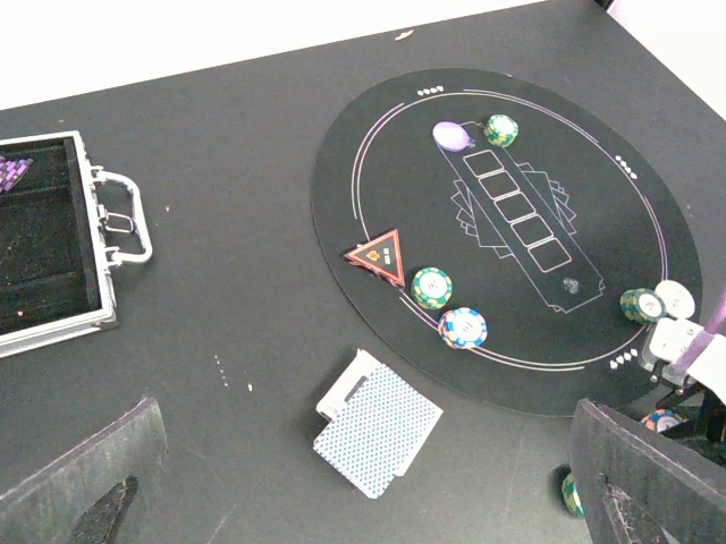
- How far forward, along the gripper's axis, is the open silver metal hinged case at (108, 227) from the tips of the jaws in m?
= 0.325
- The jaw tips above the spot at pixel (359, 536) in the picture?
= yes
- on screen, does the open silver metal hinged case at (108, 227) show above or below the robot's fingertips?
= above
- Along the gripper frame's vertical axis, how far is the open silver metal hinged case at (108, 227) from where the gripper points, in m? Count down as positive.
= 0.070
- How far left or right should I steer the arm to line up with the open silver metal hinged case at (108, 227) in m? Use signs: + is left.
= 0.250
